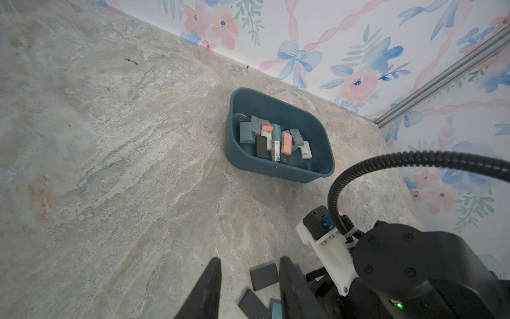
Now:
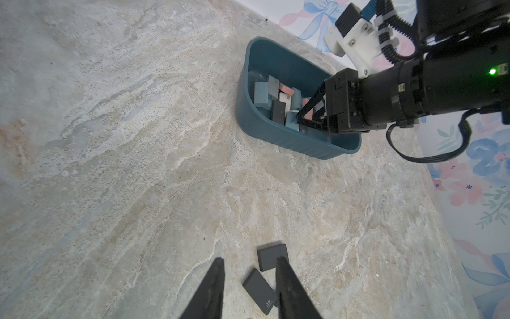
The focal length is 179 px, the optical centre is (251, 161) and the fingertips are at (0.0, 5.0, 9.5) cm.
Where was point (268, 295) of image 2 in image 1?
[262, 313]
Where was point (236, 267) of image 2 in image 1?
[231, 289]
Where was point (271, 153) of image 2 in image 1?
[258, 182]
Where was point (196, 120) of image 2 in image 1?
[190, 159]
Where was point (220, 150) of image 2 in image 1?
[212, 184]
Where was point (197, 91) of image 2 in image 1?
[191, 134]
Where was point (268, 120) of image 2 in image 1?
[251, 156]
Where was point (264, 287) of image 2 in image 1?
[258, 305]
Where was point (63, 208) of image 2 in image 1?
[80, 247]
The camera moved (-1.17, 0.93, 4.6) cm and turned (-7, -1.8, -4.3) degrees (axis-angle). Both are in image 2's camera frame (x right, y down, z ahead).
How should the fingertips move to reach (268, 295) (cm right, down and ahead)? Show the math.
Match in image 1: (262, 313)
Lens distortion: small
Corrected for the turn = (262, 313) rotated by (7, 1.8, 4.3) degrees = (257, 279)
Disparity in y = 279 − 295 = -16 px
Pixels from centre = 279 − 161 = 118 px
Depth = (focal length × move down − pixels from centre × move ahead) / disparity = (179 × 0.93 − 118 × 4.6) / (-16) = (166.47 − 542.8) / (-16) = -376.33 / (-16) = 23.5 cm
Right of the camera ≈ 2.3 cm
Down from the camera ≈ 16.4 cm
Offset = (right, down, depth) − fingertips = (2.3, 16.4, 23.5) − (0.0, 5.0, 9.5) = (2.3, 11.4, 14.0) cm
Would the fingertips close on that exact spot? no
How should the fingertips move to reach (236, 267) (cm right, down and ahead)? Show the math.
Match in image 1: (231, 289)
Lens distortion: small, but non-square pixels can throw off triangulation
Depth by eye ≈ 23.0 cm
Right of the camera ≈ -2.0 cm
Down from the camera ≈ 12.6 cm
Offset = (right, down, depth) − fingertips = (-2.0, 12.6, 23.0) − (0.0, 5.0, 9.5) = (-2.0, 7.6, 13.5) cm
Would the fingertips close on that exact spot? no
